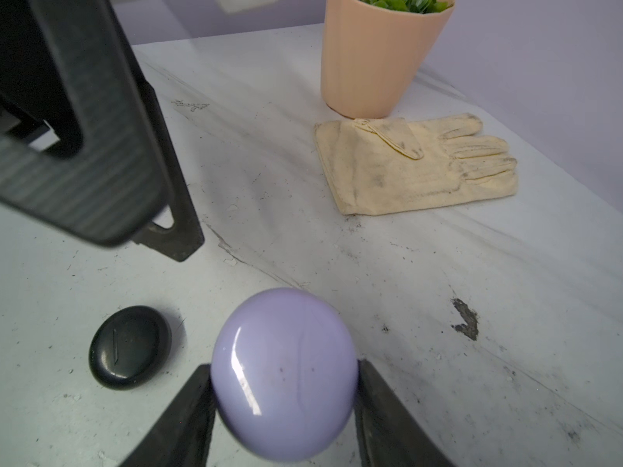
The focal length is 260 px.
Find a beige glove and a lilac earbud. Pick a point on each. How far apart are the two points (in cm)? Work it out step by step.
Beige glove: pixel (396, 166), depth: about 30.8 cm
Lilac earbud: pixel (284, 367), depth: about 8.0 cm
Difference in the image plane: about 17.1 cm
Depth difference = 30.8 - 8.0 = 22.8 cm
Total distance = sqrt(difference in the image plane^2 + depth difference^2) = sqrt(17.1^2 + 22.8^2) = 28.5 cm
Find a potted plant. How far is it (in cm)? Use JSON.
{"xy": [380, 36], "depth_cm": 26.4}
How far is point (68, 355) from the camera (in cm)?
18.0
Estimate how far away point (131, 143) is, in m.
0.045
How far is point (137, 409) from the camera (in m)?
0.168
